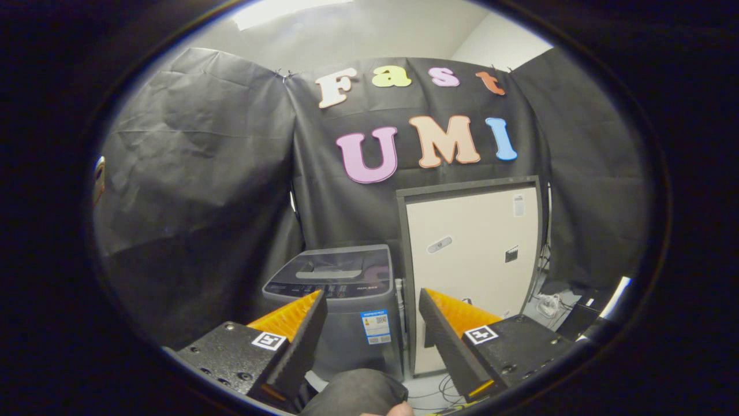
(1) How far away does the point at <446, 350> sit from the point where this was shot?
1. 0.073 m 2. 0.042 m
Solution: 1.
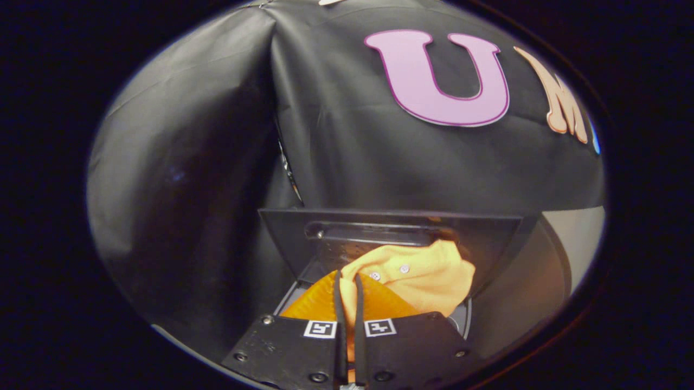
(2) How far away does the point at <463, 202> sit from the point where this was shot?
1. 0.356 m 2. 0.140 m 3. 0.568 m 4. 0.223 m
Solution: 1.
